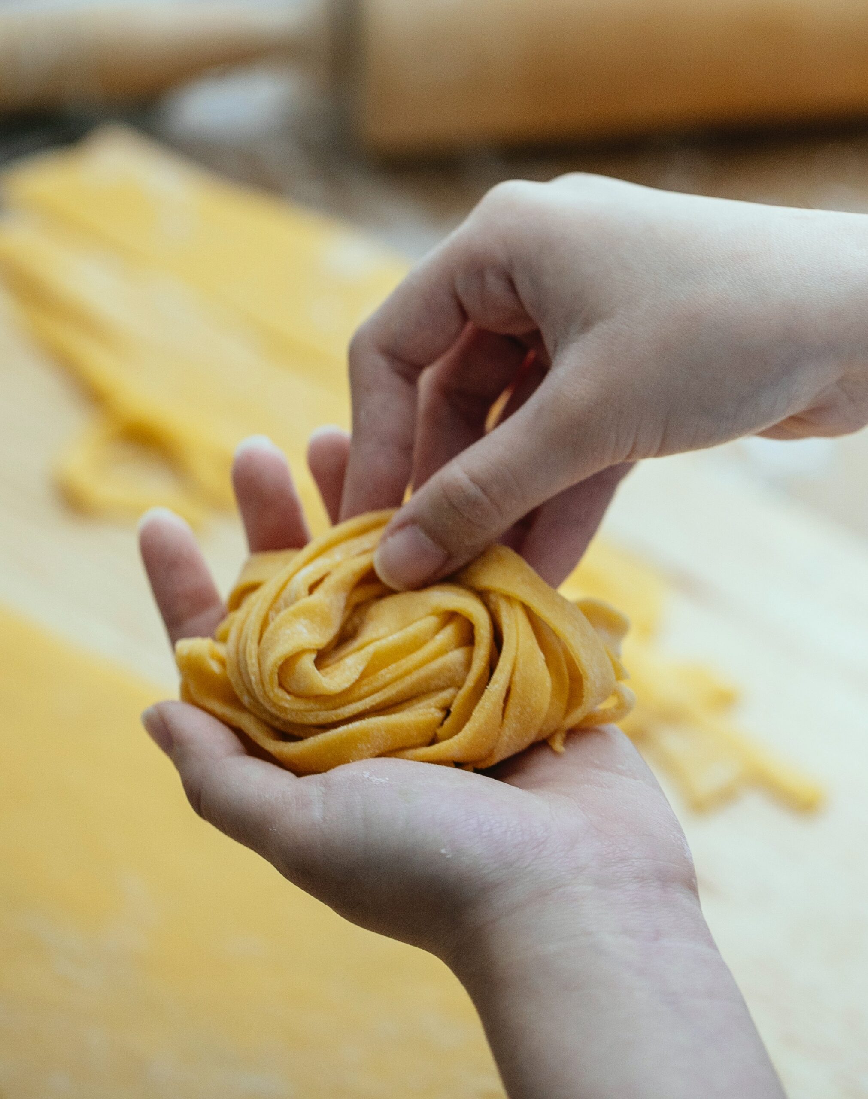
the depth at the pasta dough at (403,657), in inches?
14.1 inches or so.

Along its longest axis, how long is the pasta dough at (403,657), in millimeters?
It comes to about 100 millimeters.

